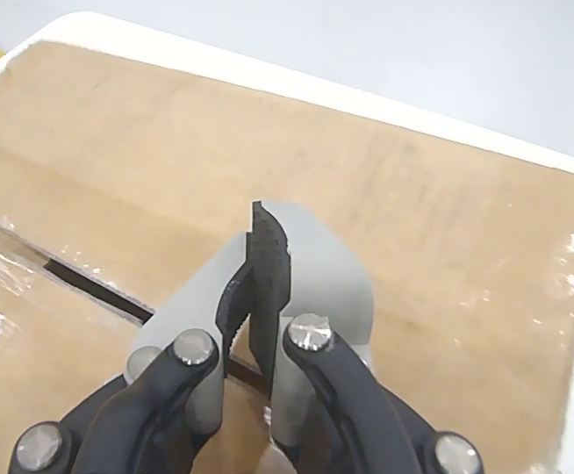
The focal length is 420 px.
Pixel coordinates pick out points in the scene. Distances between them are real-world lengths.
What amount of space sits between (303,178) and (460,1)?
1.760m

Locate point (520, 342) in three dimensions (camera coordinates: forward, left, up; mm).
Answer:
(129, -70, -32)

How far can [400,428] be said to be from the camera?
70mm

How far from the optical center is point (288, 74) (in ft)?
1.523

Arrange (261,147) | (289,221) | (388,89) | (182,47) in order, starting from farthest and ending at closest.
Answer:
(388,89)
(182,47)
(261,147)
(289,221)

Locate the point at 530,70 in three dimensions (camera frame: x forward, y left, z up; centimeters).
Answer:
(134.1, -76.4, 52.4)

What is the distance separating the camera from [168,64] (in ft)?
1.638

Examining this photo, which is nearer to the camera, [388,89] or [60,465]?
[60,465]

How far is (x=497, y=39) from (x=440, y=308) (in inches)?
63.24

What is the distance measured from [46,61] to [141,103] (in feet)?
0.281

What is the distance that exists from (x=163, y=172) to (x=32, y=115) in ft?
0.317

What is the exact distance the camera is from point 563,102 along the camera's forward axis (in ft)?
4.123

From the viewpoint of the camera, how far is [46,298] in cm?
14.6

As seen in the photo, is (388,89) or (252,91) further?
(388,89)

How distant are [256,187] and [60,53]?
0.560 feet

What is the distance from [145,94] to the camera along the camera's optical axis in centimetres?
21.3

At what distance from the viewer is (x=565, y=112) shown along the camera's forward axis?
1235 millimetres

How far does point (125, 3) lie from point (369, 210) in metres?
2.028

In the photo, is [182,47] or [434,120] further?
[182,47]

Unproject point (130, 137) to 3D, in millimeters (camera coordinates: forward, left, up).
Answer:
(196, 76, 47)

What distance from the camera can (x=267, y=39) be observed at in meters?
1.528

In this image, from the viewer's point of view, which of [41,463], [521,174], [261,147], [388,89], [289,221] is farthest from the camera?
[388,89]

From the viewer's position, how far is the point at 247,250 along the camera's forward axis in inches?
4.41
